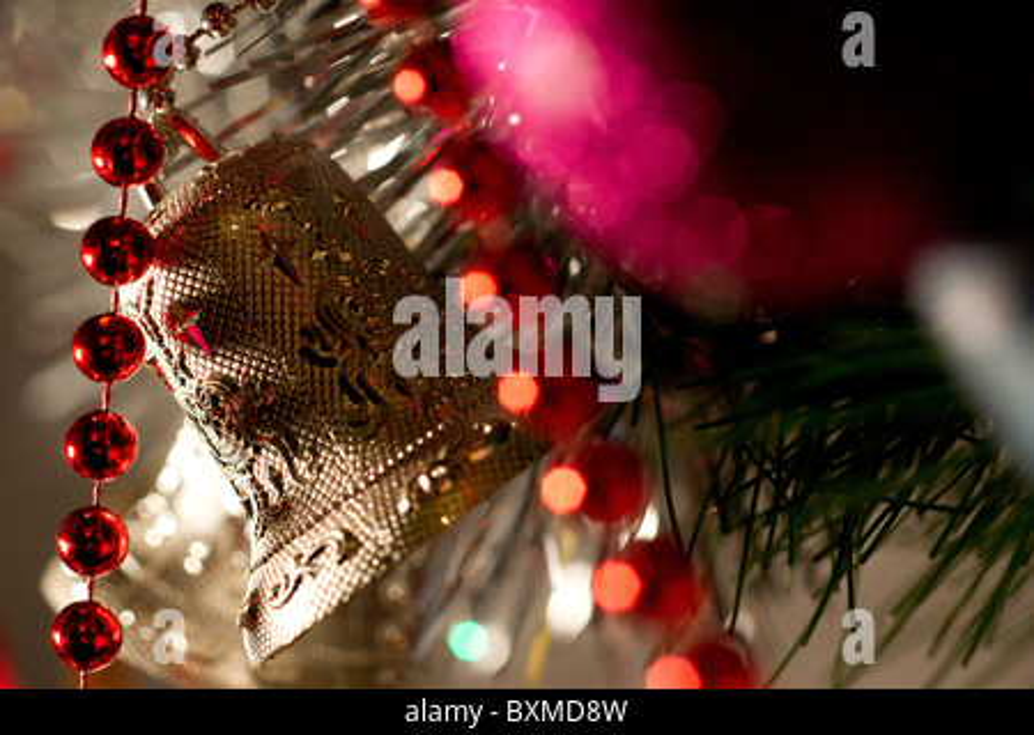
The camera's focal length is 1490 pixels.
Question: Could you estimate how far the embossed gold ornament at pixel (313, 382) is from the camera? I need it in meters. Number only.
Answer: 0.128

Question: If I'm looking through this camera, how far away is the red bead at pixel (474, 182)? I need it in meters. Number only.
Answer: 0.143

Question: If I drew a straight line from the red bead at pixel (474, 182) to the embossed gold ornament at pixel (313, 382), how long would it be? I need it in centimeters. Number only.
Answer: 2.8

